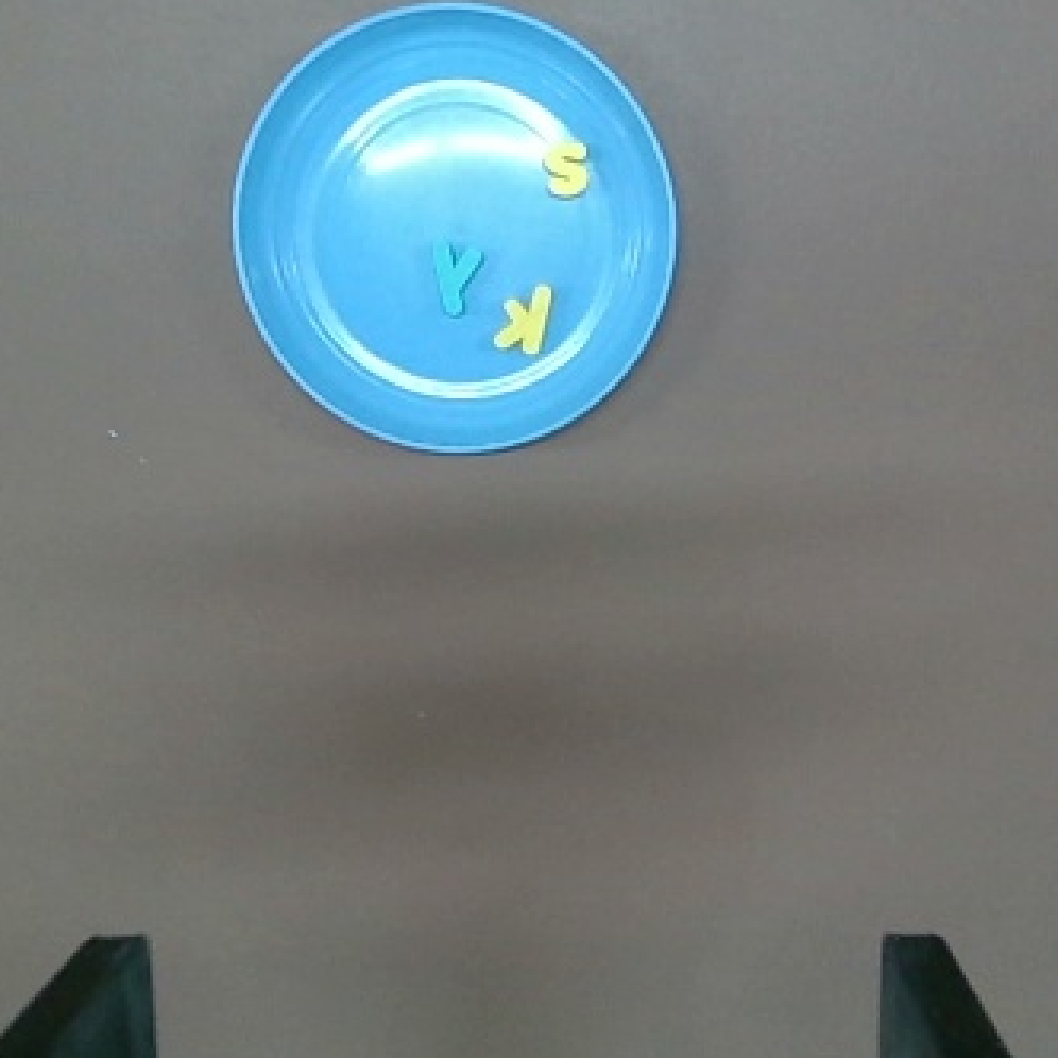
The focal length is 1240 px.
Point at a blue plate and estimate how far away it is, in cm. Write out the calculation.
Pixel: (450, 186)
Edge pixels: (454, 4), (454, 450)
Size in the image = 450 - 4 = 446 px
Physical size: about 19.8 cm
Distance from the camera = focal length * physical size / size in the image = 1240 * 19.8 / 446 = 55.0 cm
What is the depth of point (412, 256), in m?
0.570
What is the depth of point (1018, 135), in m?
0.576
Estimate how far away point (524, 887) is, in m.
0.647
